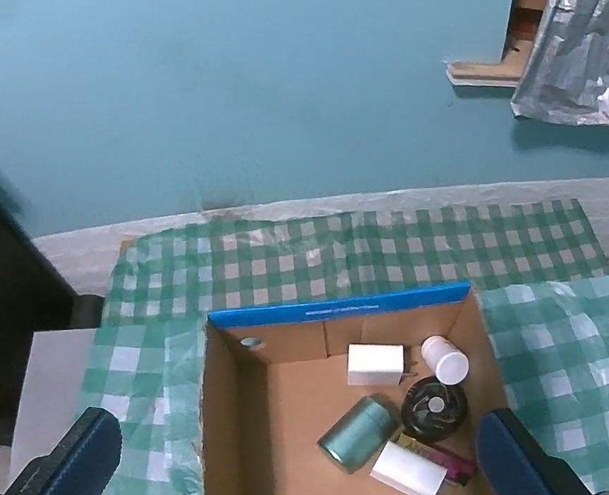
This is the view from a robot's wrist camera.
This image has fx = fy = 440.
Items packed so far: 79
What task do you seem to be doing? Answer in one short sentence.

I seem to be picking items out of a box or packing them into it.

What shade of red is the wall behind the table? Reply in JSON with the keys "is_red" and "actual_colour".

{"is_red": false, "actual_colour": "blue"}

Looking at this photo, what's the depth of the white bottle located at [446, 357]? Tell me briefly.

Roughly 366 mm from the viewpoint.

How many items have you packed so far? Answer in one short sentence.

I have packed 79 items so far.

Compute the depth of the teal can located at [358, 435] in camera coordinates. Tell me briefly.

It's about 347 mm away.

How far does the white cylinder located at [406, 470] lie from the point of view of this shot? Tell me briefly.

The camera is 316 mm from the white cylinder located at [406, 470].

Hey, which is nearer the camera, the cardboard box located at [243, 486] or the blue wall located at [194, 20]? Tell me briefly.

the cardboard box

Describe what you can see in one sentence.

An open cardboard box holding a few small items, including white blocks and a greenish can, sits on a green and white checked cloth in front of a blue wall.

